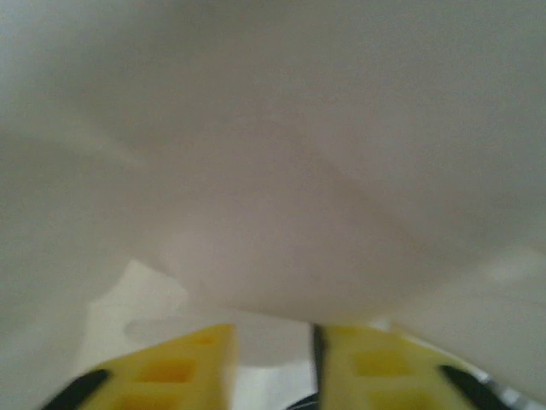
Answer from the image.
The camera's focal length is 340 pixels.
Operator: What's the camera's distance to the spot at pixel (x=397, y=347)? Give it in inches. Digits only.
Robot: 2.8
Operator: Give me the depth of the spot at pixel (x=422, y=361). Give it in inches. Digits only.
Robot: 2.6
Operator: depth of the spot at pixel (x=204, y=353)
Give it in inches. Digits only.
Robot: 2.8
